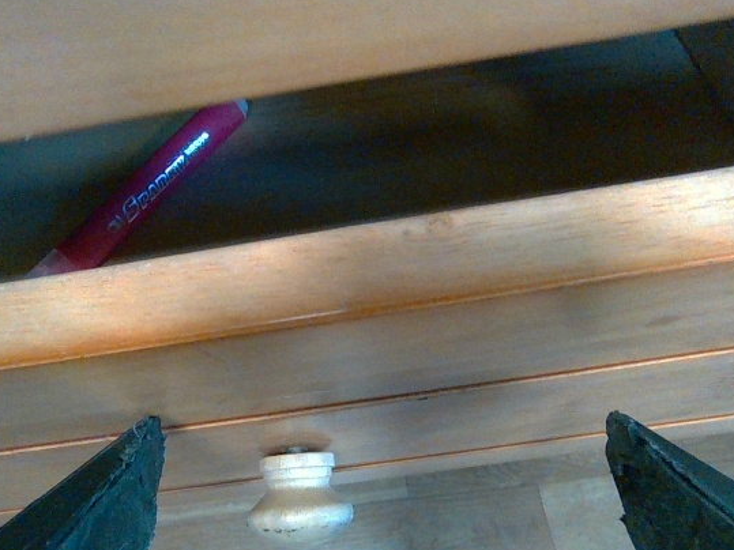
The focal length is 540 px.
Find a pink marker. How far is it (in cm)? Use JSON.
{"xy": [146, 191], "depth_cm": 21.3}
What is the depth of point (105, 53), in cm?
7.1
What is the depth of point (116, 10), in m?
0.066
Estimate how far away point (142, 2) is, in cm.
6.6
